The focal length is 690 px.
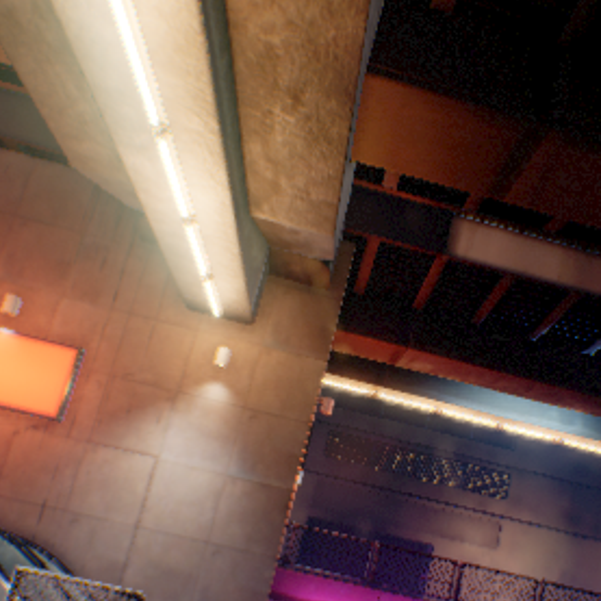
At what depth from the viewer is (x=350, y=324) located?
65.4ft

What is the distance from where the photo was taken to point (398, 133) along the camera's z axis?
10253 millimetres

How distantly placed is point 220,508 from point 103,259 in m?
6.24

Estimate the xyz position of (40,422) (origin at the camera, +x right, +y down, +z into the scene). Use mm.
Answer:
(-5475, 2711, 15430)

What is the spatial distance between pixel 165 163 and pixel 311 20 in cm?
301

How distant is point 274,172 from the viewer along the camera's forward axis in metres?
10.6

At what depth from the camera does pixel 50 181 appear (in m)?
17.2

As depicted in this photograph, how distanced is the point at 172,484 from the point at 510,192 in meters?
9.29

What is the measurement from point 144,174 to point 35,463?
7.85 metres

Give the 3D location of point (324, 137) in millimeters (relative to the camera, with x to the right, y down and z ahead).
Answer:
(365, -2022, 9332)

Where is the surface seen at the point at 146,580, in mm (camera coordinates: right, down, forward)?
(-3180, 5913, 14355)

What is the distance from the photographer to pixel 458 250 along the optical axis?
55.7 ft

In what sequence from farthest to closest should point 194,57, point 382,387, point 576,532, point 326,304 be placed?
point 576,532 > point 382,387 > point 326,304 > point 194,57

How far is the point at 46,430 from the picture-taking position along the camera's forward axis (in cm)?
1537

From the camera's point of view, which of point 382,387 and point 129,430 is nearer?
point 129,430

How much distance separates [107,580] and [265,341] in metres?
6.08

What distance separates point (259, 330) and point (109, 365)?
11.0 ft

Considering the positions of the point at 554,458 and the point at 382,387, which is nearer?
the point at 382,387

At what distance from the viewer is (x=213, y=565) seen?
14.5 m

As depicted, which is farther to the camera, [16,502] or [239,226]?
[16,502]

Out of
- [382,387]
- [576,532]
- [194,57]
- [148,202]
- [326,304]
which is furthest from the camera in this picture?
[576,532]

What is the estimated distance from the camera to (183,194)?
10560mm

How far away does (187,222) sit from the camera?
446 inches
